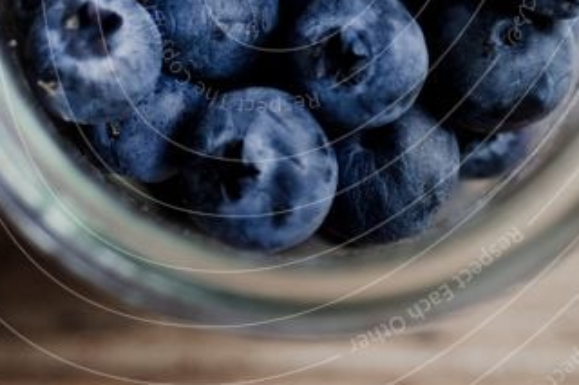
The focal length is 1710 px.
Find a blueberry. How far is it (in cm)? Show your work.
Position in the image: (259, 170)
Endpoints: (250, 87), (268, 250)
Span in pixels = sqrt((268 - 250)^2 + (250 - 87)^2) = 164 px
Actual span: about 1.5 cm
Depth = focal length * actual span / span in pixels = 1710 * 1.5 / 164 = 15.6 cm
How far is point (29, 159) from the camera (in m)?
0.17
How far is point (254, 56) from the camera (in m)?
0.17
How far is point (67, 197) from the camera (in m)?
0.17
